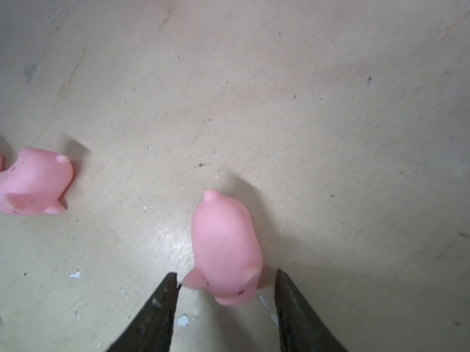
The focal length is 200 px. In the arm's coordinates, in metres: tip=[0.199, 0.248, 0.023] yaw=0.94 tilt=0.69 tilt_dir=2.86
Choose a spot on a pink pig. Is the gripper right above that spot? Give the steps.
Pink pig: pixel (30, 186)
Going straight down, the gripper lands at: (230, 278)
Gap right in the image ≈ -0.120 m
Gap up in the image ≈ 0.047 m
Image right, in the arm's axes = (cos(yaw), sin(yaw)) = (cos(0.94), sin(0.94)) = (0.590, 0.808)
Image up, in the arm's axes = (-sin(yaw), cos(yaw)) = (-0.808, 0.590)
Move = gap right × image right + gap up × image up = -0.120 × (0.590, 0.808) + 0.047 × (-0.808, 0.590) = (-0.109, -0.069) m
Goal = tip + move = (0.199, 0.248) + (-0.109, -0.069) = (0.090, 0.179) m
Length of the move = √((-0.109)² + (-0.069)²) = 0.129 m
Lined up (within 0.02 m)? 0.129 ≥ 0.02, so no
